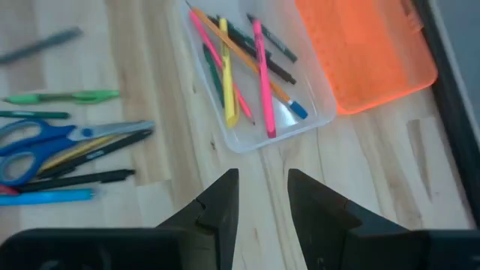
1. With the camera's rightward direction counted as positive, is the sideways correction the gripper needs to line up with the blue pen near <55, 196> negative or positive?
negative
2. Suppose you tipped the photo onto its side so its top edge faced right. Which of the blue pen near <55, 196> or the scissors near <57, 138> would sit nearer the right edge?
the scissors
